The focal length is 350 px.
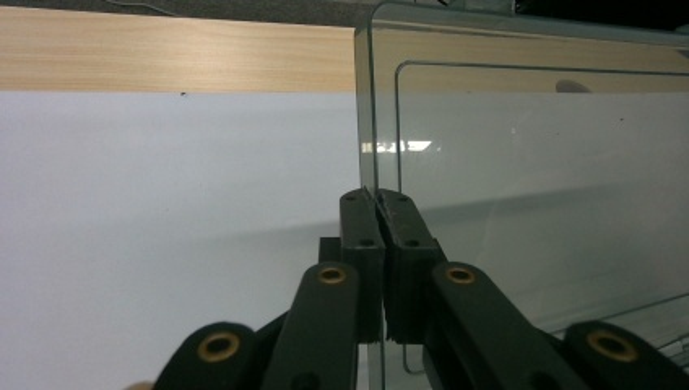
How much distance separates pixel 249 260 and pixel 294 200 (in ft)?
0.133

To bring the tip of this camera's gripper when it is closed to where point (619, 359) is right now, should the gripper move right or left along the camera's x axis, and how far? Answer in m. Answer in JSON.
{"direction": "right", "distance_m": 0.031}

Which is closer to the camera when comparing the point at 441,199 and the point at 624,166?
the point at 441,199

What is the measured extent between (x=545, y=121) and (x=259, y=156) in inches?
5.87

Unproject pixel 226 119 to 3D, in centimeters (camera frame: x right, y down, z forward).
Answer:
(-6.9, -4.5, 20.7)

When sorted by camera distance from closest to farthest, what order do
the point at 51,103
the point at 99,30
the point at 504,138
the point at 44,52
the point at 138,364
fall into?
the point at 138,364 < the point at 504,138 < the point at 51,103 < the point at 44,52 < the point at 99,30

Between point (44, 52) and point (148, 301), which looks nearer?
point (148, 301)

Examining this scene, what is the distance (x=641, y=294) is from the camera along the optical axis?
18.6cm

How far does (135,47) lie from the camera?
245mm

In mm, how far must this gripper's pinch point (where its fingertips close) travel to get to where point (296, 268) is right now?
73

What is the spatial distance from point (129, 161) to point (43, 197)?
0.126 feet

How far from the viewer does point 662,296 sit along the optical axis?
191 millimetres

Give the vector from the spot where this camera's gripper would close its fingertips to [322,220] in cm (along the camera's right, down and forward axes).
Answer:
(-2.1, 0.6, 7.6)

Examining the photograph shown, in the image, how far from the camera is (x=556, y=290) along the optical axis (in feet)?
0.556

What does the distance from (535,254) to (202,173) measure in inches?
6.77

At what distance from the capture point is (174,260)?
16.0 centimetres

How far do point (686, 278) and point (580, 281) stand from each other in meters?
0.077

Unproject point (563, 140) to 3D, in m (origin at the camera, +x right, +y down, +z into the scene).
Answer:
(0.109, -0.027, 0.174)

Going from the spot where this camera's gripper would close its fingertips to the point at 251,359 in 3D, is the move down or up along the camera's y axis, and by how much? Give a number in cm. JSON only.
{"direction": "down", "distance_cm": 1.7}

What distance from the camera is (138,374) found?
0.136m

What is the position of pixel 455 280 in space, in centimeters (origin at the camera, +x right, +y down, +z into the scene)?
(2.2, 1.7, 6.9)

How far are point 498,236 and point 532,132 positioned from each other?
53 millimetres

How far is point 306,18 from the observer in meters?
1.378

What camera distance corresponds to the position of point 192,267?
6.34 inches

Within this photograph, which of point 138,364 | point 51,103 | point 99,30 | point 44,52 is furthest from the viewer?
point 99,30

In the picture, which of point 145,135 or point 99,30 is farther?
point 99,30

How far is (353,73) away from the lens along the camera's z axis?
0.931 ft
